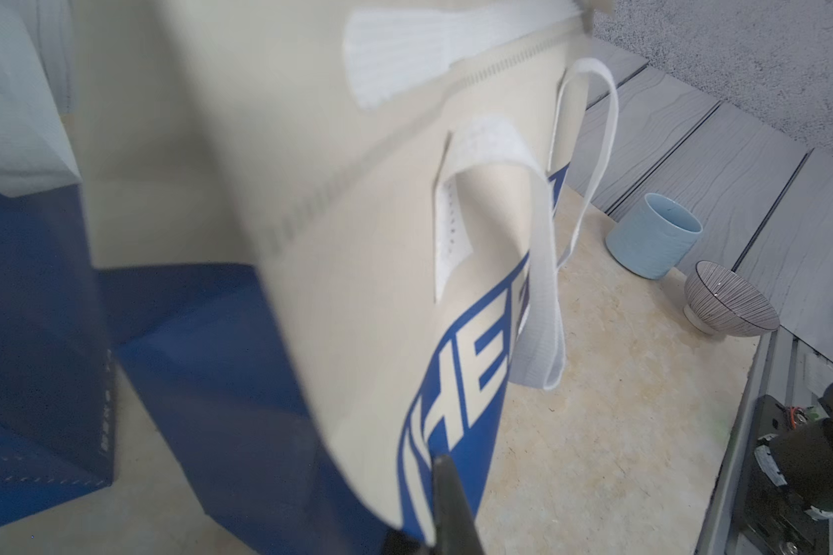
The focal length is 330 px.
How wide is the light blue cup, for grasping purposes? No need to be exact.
12 cm
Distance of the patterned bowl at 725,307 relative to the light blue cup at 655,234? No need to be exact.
12 cm
